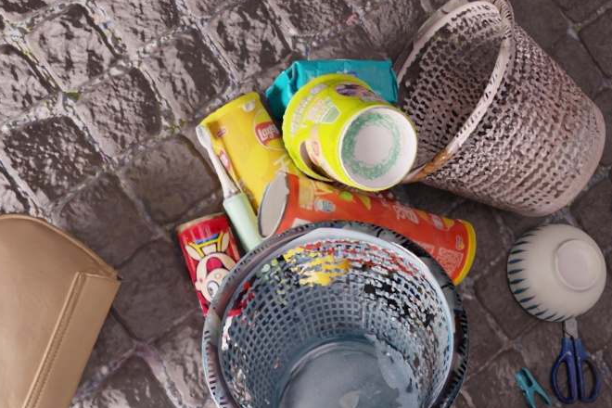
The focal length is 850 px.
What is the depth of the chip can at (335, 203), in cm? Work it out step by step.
Edges: (260, 200), (475, 253)
True size across the line of sight ≈ 22.1 cm
Apparent size = √((475 - 260)² + (253 - 200)²) = 221 px
Depth = focal length × true size / apparent size = 850 × 22.1 / 221 = 85.0 cm
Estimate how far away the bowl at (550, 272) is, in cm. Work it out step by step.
Edges: (506, 272), (606, 272)
True size across the line of sight ≈ 11.6 cm
Apparent size = 606 - 506 = 100 px
Depth = focal length × true size / apparent size = 850 × 11.6 / 100 = 98.6 cm
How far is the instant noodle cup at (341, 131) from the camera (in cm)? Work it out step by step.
Edges: (281, 133), (417, 134)
True size across the line of sight ≈ 13.1 cm
Apparent size = √((417 - 281)² + (134 - 133)²) = 136 px
Depth = focal length × true size / apparent size = 850 × 13.1 / 136 = 81.9 cm
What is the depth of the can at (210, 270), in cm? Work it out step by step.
Edges: (177, 226), (206, 313)
True size across the line of sight ≈ 9.3 cm
Apparent size = √((206 - 177)² + (313 - 226)²) = 92 px
Depth = focal length × true size / apparent size = 850 × 9.3 / 92 = 85.9 cm
